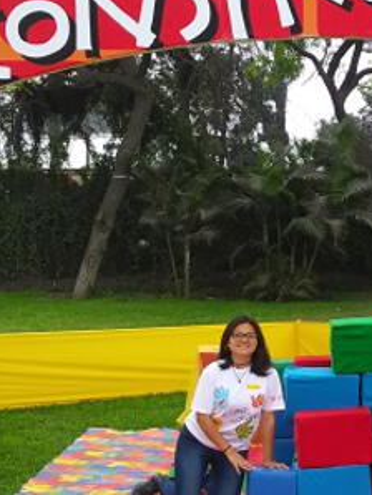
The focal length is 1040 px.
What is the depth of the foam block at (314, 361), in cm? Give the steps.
Endpoints: (292, 360), (331, 360)
Actual size ≈ 26.0 cm
Apparent size = 331 − 292 = 39 px
Distance = focal length × actual size / apparent size = 1040 × 26.0 / 39 = 693.3 cm
